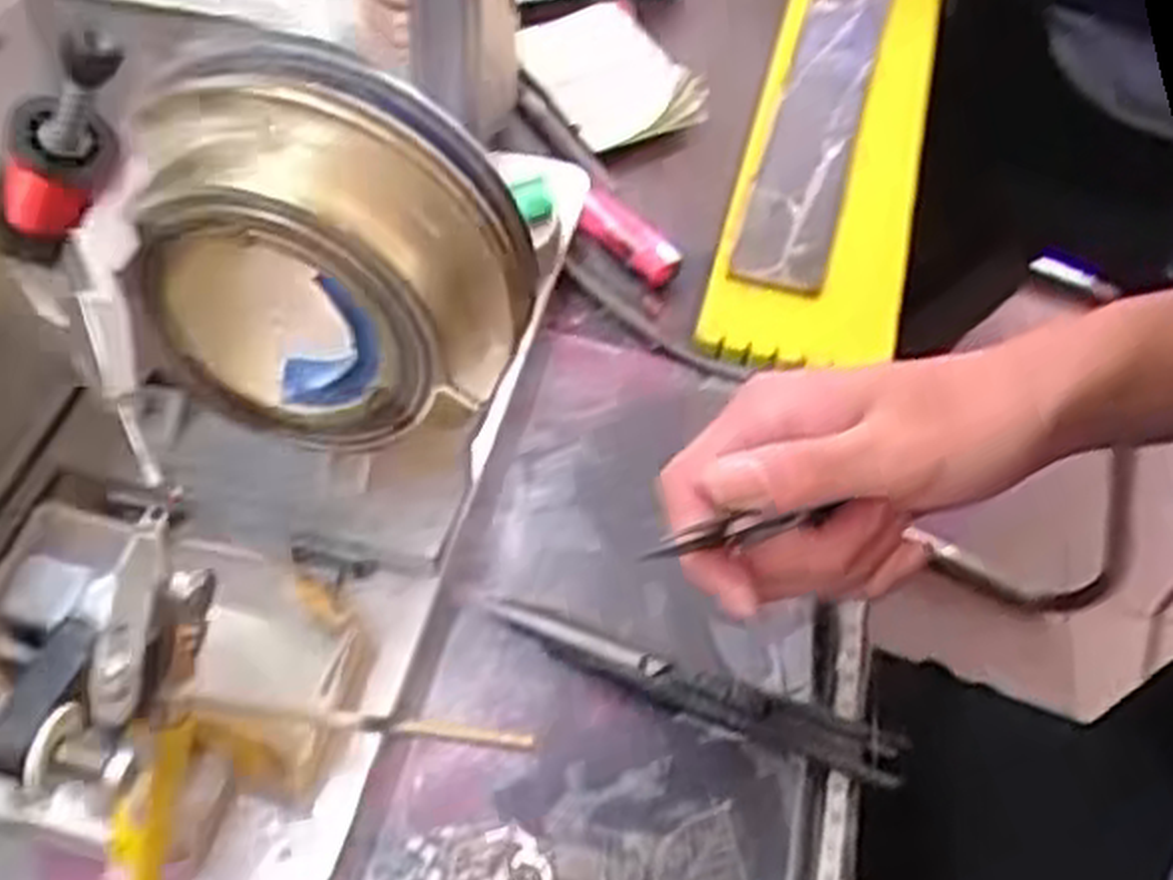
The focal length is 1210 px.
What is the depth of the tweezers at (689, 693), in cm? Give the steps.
Opposite edges: (481, 607), (903, 762)
Physical size across the view: about 15.2 cm
Apparent size = sqrt((903 - 481)^2 + (762 - 607)^2) = 450 px
Depth = focal length * physical size / apparent size = 1210 * 15.2 / 450 = 40.9 cm
